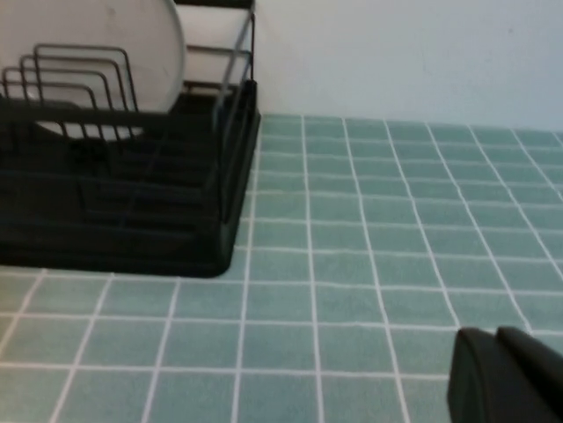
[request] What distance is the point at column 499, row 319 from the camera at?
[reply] around 32.3 cm
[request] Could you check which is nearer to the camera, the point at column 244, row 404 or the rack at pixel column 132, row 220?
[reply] the point at column 244, row 404
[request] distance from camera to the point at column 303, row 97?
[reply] around 50.6 cm
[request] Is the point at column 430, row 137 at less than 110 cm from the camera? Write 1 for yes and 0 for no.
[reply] 1
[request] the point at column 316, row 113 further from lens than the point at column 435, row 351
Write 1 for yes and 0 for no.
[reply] 1
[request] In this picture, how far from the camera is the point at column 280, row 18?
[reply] around 46.3 cm
